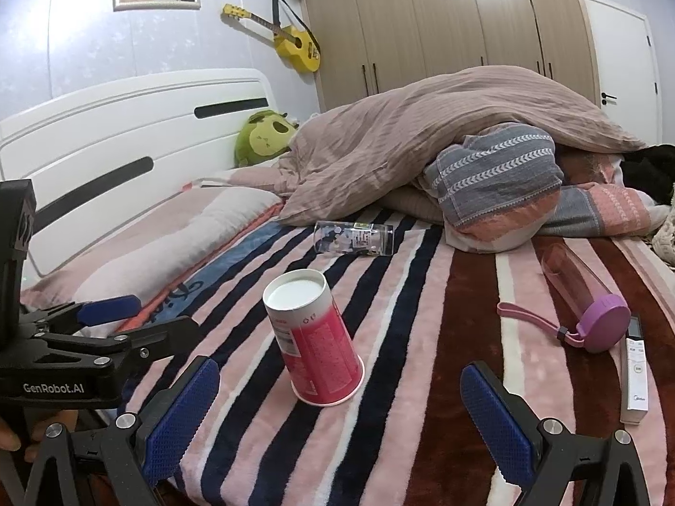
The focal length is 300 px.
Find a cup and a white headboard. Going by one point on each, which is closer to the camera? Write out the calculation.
Cup: at (325, 366), depth ≈ 25.9 cm
White headboard: at (112, 116), depth ≈ 65.5 cm
Depths: 25.9 < 65.5
Closer to the camera: cup
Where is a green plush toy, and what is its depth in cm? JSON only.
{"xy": [266, 133], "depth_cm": 118.9}
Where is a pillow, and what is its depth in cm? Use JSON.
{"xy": [173, 239], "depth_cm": 55.7}
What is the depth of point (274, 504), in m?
0.206
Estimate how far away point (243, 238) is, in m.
0.695
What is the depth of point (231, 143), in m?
1.178
